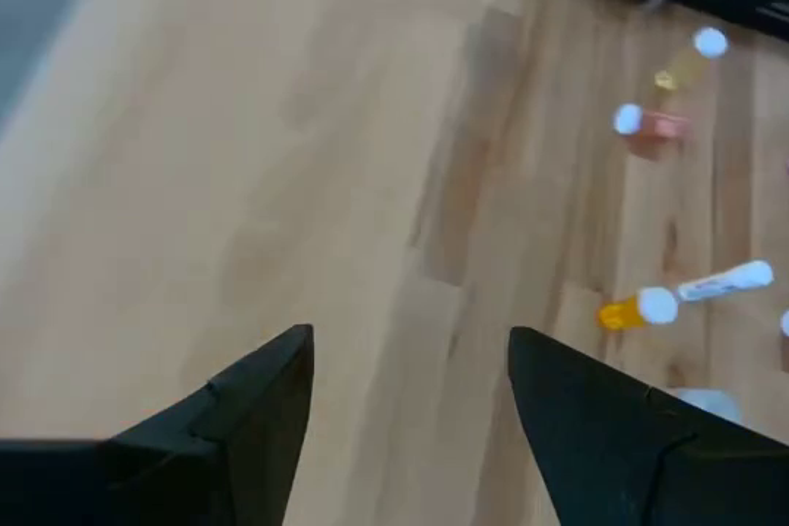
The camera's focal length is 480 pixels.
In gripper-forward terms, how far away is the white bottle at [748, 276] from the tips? 23.2 cm
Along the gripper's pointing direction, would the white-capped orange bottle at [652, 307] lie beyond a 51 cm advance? Nope
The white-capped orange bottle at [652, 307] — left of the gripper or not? Nope
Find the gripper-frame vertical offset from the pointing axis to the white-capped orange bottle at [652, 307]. Down: 8.8 cm
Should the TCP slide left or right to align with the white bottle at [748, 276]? Right
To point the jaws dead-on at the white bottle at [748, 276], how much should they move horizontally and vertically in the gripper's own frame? Right: 26.7 cm, then down: 7.1 cm
